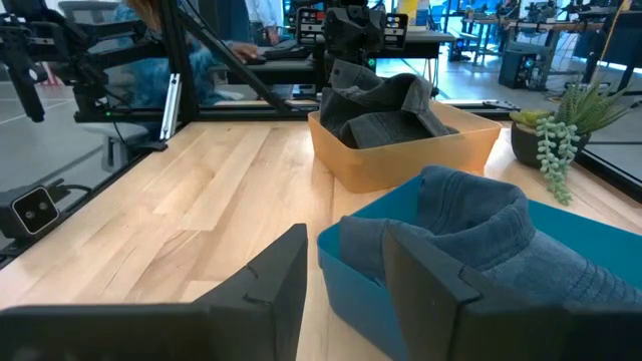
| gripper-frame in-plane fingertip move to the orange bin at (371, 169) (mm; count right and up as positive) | 57, -78 |
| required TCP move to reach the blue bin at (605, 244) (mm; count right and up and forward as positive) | 219, -82, 129 |
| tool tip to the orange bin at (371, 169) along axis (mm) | 305 |
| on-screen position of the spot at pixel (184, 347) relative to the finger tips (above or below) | below |
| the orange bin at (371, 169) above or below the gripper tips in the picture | above |
